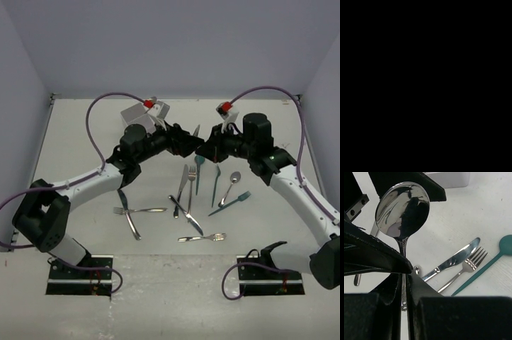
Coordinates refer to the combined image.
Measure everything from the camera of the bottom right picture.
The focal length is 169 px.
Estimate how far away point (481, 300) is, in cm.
3.3
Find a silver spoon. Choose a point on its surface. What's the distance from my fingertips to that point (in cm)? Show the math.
Where the fingertips would meet: pixel (404, 260), depth ≈ 14.9 cm
Silver spoon: pixel (403, 211), depth ≈ 13.0 cm
Forward = object depth − fingertip depth = 13.0 − 14.9 = -1.9 cm
Right of the fingertips ≈ -0.1 cm
Down from the fingertips ≈ -4.0 cm
Distance = √(forward² + right² + down²) = √((-1.9)² + (-0.1)² + (-4.0)²) = 4.4 cm
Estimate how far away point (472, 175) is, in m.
0.397
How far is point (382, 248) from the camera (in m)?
0.106
